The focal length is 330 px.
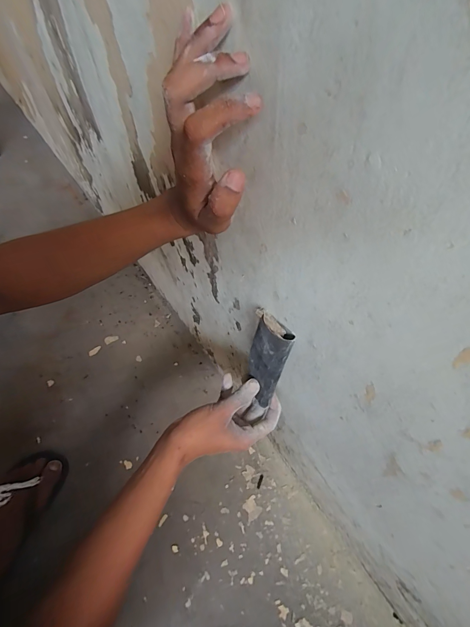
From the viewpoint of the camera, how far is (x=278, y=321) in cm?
35.2

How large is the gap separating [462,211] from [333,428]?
0.916 feet

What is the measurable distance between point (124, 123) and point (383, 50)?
40.8cm

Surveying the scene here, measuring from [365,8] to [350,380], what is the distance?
0.821ft

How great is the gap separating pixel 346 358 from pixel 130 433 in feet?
1.691

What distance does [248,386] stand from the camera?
0.412m

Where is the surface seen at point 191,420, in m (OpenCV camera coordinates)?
(-0.051, 0.128, 0.392)

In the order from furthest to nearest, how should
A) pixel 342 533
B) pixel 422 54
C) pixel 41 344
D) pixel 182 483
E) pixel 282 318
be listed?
pixel 41 344 > pixel 182 483 > pixel 342 533 > pixel 282 318 > pixel 422 54

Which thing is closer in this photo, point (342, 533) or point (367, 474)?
point (367, 474)

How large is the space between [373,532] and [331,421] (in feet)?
0.607

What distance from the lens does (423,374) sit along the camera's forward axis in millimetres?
216

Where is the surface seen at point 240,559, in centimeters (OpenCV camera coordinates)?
(1.0, 40.1, 53.8)

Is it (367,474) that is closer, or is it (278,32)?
(278,32)

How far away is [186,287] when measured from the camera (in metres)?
0.610

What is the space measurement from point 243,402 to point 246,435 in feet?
0.129

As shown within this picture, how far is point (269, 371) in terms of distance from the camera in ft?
1.211

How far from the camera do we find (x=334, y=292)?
0.250 meters

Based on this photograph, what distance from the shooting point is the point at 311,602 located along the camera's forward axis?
506mm

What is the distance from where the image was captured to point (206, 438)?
0.383m

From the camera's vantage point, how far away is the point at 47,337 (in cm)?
77.6

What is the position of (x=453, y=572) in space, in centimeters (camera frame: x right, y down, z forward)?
(20.3, 24.1, 30.7)

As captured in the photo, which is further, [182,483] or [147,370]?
[147,370]

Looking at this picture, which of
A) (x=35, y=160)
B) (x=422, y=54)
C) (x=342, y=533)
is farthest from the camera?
(x=35, y=160)
